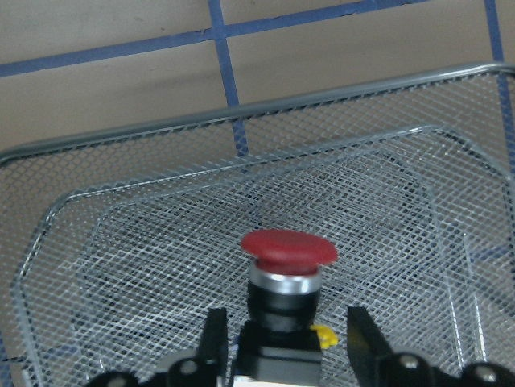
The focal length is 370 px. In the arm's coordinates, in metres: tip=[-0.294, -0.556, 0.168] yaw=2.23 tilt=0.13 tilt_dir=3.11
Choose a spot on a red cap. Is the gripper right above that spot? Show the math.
Red cap: pixel (285, 251)
Where the gripper would land: (286, 328)
Error right in the image ≈ 0.000 m
Error up in the image ≈ 0.033 m
Image right, in the arm's axes = (cos(yaw), sin(yaw)) = (cos(2.23), sin(2.23)) = (-0.612, 0.790)
Image up, in the arm's axes = (-sin(yaw), cos(yaw)) = (-0.790, -0.612)
Move = error right × image right + error up × image up = 0.000 × (-0.612, 0.790) + 0.033 × (-0.790, -0.612) = (-0.026, -0.020) m
New position = tip + move = (-0.294, -0.556) + (-0.026, -0.020) = (-0.320, -0.576) m
Length of the move = √((-0.026)² + (-0.020)²) = 0.033 m
Lined up (within 0.02 m)? 0.033 ≥ 0.02, so no
